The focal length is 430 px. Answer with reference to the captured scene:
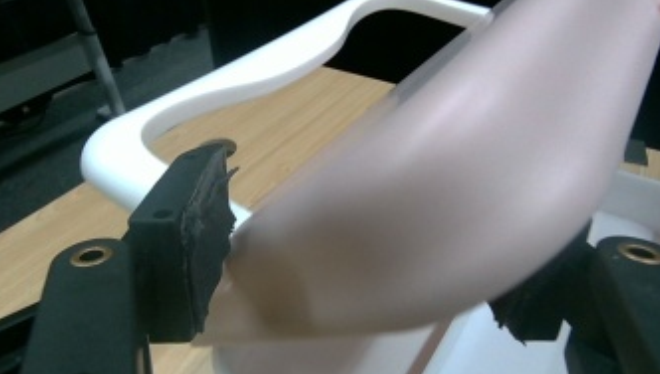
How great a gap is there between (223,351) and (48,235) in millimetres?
336

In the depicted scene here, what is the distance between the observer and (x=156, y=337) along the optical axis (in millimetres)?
80

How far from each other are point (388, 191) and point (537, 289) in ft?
0.108

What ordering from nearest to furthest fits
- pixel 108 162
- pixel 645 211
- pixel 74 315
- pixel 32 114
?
pixel 74 315 → pixel 108 162 → pixel 645 211 → pixel 32 114

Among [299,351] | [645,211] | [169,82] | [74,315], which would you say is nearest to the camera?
[74,315]

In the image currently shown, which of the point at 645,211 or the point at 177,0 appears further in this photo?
the point at 177,0

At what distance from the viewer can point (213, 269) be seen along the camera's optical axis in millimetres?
90

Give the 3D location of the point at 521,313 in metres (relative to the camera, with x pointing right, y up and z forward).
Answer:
(0.035, -0.023, 0.081)

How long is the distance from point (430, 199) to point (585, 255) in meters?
0.030

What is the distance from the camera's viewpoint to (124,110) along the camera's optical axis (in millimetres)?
1776

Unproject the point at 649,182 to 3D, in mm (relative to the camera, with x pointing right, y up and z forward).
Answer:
(171, 3, 239)

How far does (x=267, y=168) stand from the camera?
0.480 metres

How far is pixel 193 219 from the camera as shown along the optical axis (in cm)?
8.2

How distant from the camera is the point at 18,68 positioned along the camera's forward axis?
4.787 feet

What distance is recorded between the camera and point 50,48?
1.546 meters

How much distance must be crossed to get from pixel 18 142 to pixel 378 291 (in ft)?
6.984

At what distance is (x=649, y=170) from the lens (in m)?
0.455

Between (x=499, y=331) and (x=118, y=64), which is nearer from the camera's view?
(x=499, y=331)

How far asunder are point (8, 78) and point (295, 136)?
1458 mm

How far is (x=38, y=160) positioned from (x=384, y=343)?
1870 mm

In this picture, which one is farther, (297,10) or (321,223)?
(297,10)

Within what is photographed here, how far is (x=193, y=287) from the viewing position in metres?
0.079

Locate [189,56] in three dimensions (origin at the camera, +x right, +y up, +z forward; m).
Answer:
(-0.768, 0.711, 2.320)
